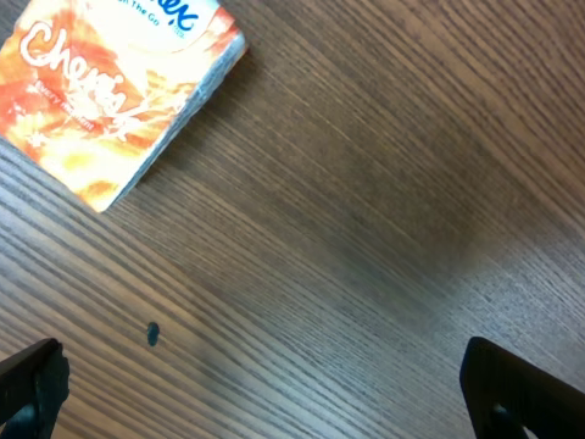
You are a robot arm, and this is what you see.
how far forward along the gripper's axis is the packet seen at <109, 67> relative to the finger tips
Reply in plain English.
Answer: The remaining forward travel before the fingers are even with the packet seen at <109, 67> is 2 inches.
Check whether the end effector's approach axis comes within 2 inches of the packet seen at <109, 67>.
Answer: Nope.
